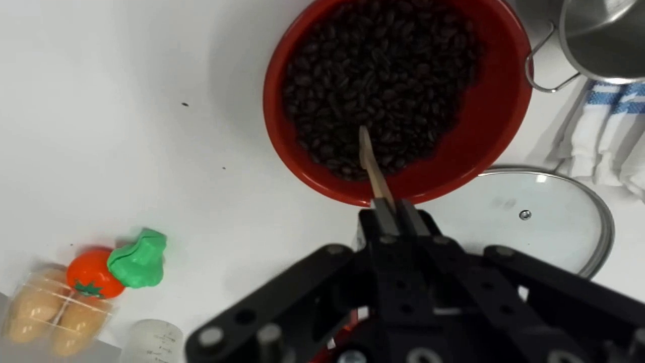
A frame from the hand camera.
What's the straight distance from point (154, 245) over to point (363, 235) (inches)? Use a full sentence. Taking depth into account, point (154, 245) and point (363, 235) are 12.0 inches apart.
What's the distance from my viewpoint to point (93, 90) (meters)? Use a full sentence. From the lens, point (93, 90) is about 0.297 meters away.
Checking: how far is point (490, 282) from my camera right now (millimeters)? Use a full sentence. In camera coordinates, point (490, 282) has a depth of 101 millimeters.
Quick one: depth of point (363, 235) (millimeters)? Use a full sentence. The estimated depth of point (363, 235) from the camera is 146 millimeters.
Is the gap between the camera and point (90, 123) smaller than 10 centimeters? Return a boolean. False
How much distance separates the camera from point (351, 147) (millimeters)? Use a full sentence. In camera coordinates, point (351, 147) has a depth of 288 millimeters.
